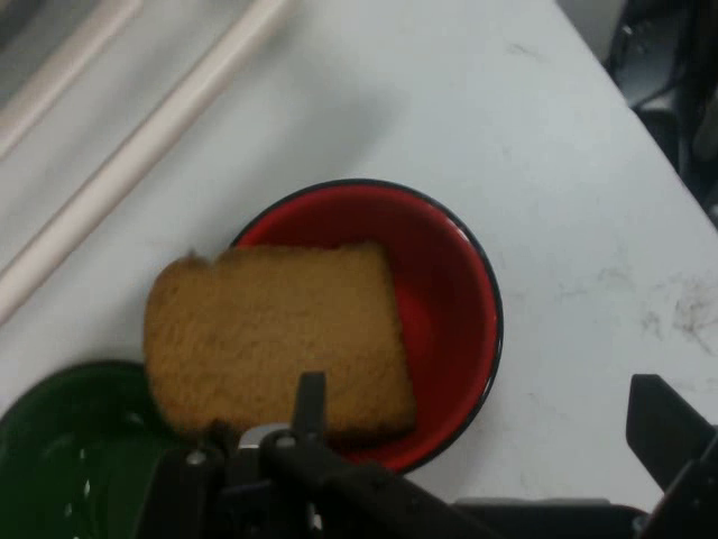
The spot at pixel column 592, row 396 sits 36 centimeters from the camera.
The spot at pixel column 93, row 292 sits 44 centimeters from the camera.
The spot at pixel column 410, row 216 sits 36 centimeters from the camera.
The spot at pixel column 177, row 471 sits 12 centimeters from the camera.
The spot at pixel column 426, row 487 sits 37 centimeters from the camera.
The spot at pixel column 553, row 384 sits 36 centimeters from the camera.
